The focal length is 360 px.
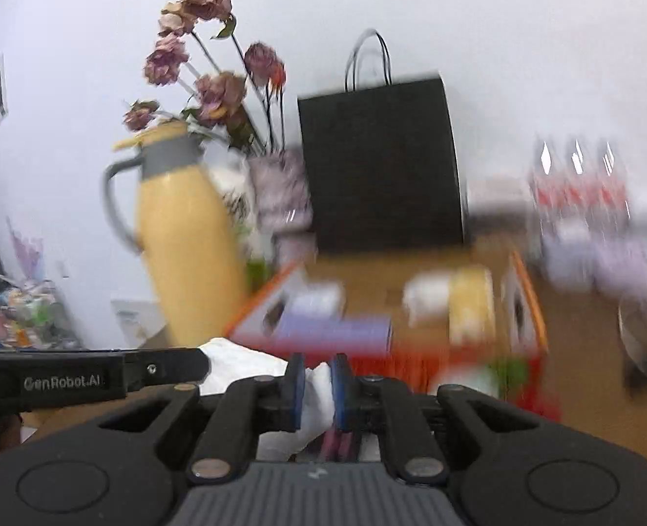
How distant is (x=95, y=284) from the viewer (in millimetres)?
1236

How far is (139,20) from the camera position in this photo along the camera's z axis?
731 millimetres

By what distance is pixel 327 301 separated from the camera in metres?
0.481

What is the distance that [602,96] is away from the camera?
0.437 m

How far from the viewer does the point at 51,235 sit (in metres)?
1.281

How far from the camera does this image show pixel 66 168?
1.065 metres

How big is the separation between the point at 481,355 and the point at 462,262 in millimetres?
218

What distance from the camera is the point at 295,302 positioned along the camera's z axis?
495mm

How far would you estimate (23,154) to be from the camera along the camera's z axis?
46.71 inches

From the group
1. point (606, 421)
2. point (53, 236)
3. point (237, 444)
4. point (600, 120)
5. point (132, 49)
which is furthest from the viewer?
point (53, 236)

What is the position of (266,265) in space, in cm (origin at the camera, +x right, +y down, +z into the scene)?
(-10.8, 0.5, 69.5)

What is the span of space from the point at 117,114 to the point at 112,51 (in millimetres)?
204

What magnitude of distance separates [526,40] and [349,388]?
642 millimetres

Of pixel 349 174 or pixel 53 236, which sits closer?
pixel 349 174

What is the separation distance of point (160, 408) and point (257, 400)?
24 mm

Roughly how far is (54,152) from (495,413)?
1.531m

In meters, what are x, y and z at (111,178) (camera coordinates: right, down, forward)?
(-0.262, -0.106, 0.389)

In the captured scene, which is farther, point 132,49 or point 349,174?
point 132,49

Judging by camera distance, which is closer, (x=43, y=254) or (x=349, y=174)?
(x=349, y=174)

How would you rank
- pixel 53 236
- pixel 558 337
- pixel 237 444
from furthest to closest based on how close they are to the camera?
pixel 53 236 > pixel 558 337 > pixel 237 444

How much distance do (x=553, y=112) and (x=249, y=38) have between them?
59.7 cm

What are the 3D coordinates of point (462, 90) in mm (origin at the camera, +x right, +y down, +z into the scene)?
(238, -295, 544)

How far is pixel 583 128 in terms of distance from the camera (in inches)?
18.73
